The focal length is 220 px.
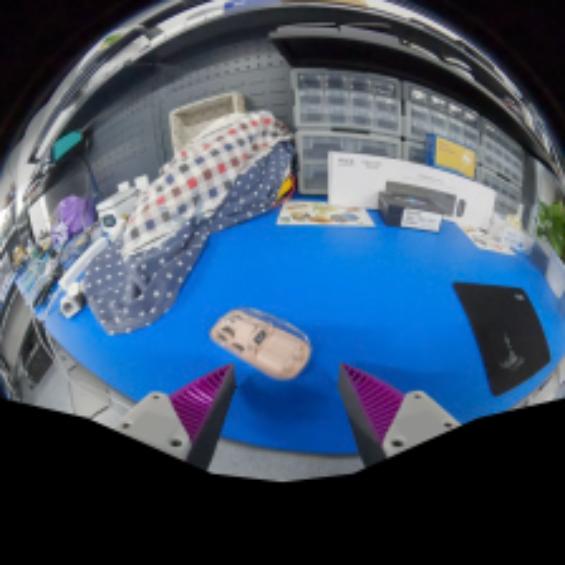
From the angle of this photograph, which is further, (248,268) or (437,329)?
(248,268)

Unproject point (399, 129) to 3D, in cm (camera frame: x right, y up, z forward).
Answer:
(30.4, 39.6, 40.7)

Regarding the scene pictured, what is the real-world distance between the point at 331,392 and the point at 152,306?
9.55 inches

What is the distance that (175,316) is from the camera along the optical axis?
273 millimetres

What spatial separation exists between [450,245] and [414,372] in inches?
13.44

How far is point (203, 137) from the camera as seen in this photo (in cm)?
46.6

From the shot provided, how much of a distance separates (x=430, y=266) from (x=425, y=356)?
0.193 meters

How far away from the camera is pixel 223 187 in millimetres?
419

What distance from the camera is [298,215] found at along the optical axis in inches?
19.37

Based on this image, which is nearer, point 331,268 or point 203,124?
point 331,268

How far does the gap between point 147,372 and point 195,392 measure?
0.148m

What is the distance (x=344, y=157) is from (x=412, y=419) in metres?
0.521

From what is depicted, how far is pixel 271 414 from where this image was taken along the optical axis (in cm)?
17.0

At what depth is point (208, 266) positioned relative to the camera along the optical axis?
36.2 cm

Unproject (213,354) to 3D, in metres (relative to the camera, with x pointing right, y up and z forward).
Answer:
(-0.077, -0.079, 0.225)

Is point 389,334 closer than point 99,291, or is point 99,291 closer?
point 389,334

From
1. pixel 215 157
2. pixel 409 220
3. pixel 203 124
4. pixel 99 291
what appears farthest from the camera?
pixel 203 124

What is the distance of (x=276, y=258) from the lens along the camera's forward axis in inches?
14.27

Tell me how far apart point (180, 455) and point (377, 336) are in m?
0.225

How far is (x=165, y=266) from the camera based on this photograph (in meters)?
0.289

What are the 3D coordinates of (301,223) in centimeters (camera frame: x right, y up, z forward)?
(3.9, 12.5, 45.9)

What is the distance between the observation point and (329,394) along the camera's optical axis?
0.596ft

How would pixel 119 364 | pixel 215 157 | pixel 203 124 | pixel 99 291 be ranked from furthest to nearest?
pixel 203 124 > pixel 215 157 > pixel 99 291 > pixel 119 364
